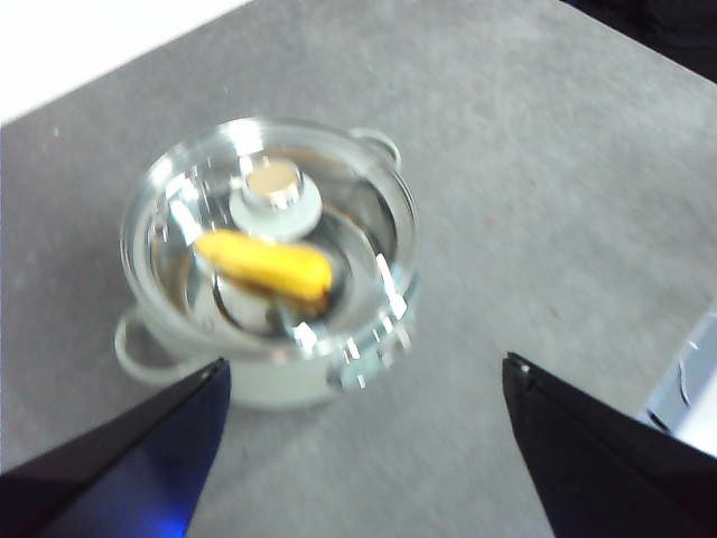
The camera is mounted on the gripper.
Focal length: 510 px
The in-plane displacement between the gripper axis and the pot at (x=270, y=382) amounts to eight centimetres left and fifteen centimetres down.
The fingertips would draw level with the yellow corn at (x=267, y=263) after a forward move of thirty-three centimetres.
For the fingertips to be even with the pot at (x=270, y=382), the arm must advance twenty-three centimetres.
In the photo, the yellow corn at (x=267, y=263) is found to the left of the gripper.
